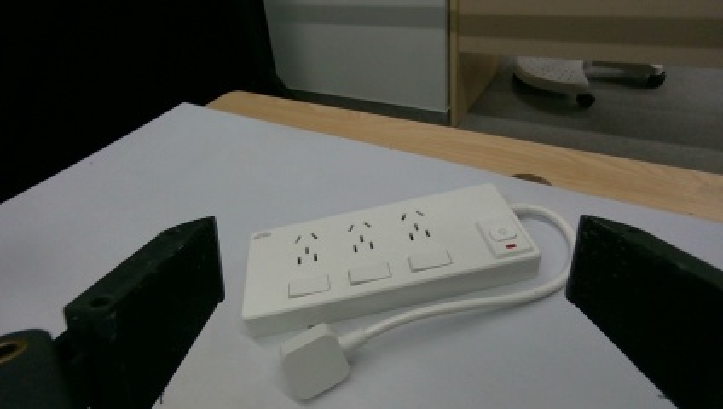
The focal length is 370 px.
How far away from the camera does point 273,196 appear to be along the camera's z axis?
0.392 m

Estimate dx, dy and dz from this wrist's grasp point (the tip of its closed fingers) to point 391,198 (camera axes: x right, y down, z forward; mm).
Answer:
(21, -12, 249)

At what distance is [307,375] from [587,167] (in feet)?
1.120

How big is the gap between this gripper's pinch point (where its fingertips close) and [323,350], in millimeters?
138

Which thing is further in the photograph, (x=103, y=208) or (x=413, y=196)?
(x=103, y=208)

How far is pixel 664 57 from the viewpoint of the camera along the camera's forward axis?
3.599 ft

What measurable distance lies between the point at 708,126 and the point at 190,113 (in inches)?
66.90

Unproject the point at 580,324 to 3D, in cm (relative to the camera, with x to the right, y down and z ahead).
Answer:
(14.2, 7.8, 23.8)

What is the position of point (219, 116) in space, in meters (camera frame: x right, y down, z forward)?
(-0.217, -0.134, 0.567)

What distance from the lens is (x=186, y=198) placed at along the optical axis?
0.414m

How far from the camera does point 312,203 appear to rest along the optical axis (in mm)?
373

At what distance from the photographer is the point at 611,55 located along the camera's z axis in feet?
3.834

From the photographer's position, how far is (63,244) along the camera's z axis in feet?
1.260

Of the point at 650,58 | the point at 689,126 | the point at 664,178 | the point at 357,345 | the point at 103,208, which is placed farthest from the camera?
the point at 689,126

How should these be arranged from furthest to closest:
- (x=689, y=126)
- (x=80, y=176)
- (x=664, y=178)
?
(x=689, y=126)
(x=80, y=176)
(x=664, y=178)

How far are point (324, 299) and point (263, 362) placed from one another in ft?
0.196

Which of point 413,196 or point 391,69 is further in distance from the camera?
point 391,69

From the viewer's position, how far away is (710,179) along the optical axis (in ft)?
1.118

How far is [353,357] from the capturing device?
0.802 ft

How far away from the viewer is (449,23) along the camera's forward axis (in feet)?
4.413

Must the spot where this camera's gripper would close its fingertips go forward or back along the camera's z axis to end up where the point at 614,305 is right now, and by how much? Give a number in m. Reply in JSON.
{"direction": "back", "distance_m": 0.032}

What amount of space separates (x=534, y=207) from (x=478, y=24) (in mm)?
1240

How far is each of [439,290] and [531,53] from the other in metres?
1.306

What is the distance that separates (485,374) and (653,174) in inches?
11.10

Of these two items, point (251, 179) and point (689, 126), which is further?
point (689, 126)

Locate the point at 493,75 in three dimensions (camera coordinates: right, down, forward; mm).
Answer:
(660, -638, 1836)

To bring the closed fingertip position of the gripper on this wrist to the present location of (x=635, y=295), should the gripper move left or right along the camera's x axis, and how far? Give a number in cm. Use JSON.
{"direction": "right", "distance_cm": 4.7}
